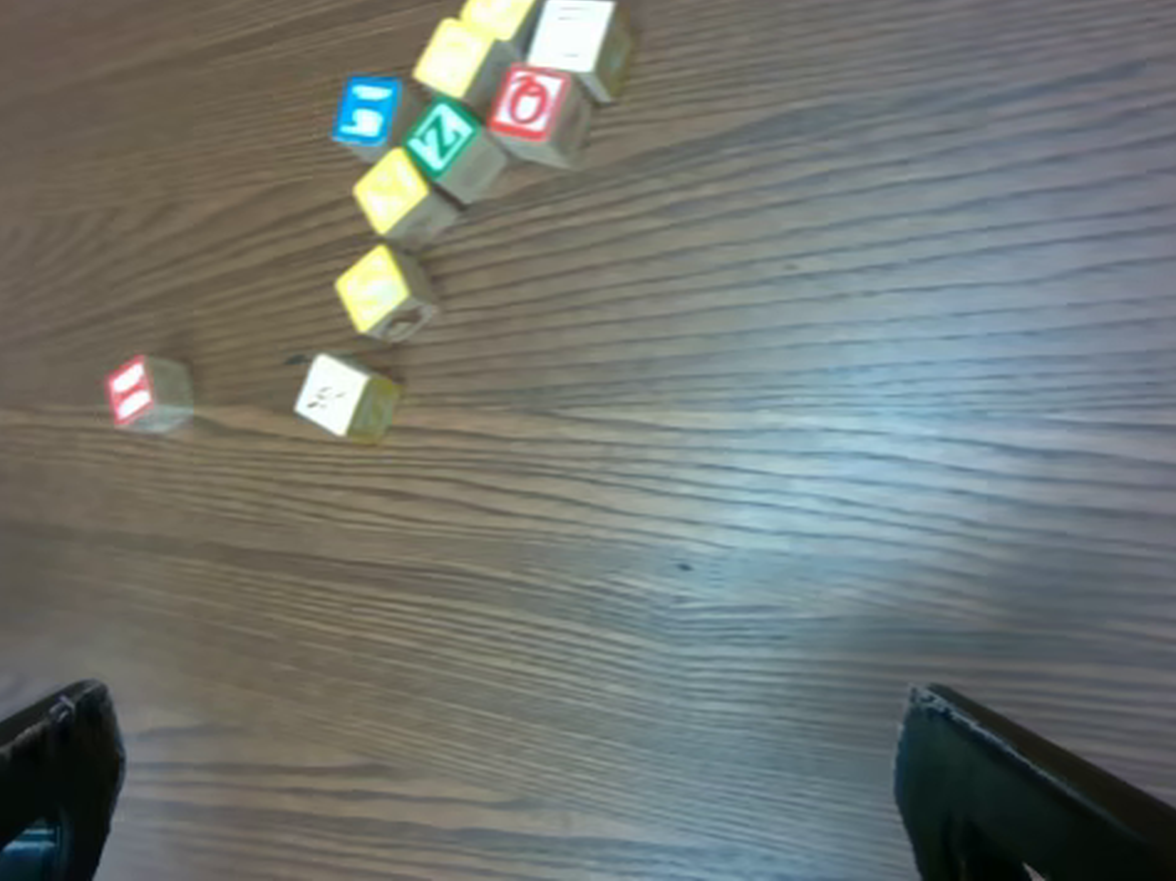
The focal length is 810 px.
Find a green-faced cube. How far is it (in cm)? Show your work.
Position in the image: (457, 157)
Edge pixels: (422, 119), (489, 185)
Size in pixels = √((489 - 422)² + (185 - 119)²) = 94 px
Physical size ≈ 4.1 cm
Distance from the camera = focal length · physical size / size in pixels = 810 · 4.1 / 94 = 35.3 cm
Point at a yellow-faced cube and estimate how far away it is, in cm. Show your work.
Position in the image: (388, 296)
Edge pixels: (358, 261), (414, 330)
Size in pixels = √((414 - 358)² + (330 - 261)²) = 89 px
Physical size ≈ 3.9 cm
Distance from the camera = focal length · physical size / size in pixels = 810 · 3.9 / 89 = 35.5 cm
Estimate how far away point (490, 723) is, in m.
0.344
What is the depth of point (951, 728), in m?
0.084
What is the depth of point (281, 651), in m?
0.396
